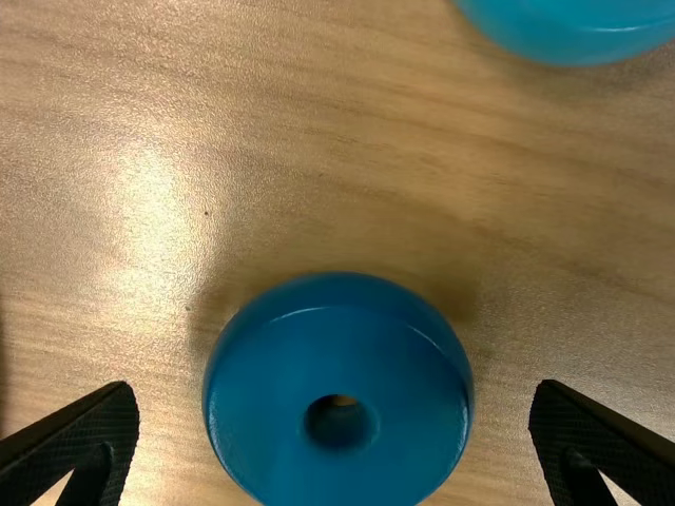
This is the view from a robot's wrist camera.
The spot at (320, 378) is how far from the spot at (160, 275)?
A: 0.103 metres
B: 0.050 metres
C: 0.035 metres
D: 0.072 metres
B: 0.050 metres
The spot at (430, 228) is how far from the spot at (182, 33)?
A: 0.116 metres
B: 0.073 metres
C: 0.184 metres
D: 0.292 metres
B: 0.073 metres
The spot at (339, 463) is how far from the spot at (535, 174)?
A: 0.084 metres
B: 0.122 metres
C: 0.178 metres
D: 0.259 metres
A: 0.084 metres
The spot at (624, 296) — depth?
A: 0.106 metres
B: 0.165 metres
A: 0.106 metres
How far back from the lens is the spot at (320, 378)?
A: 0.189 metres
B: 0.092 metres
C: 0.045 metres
B: 0.092 metres
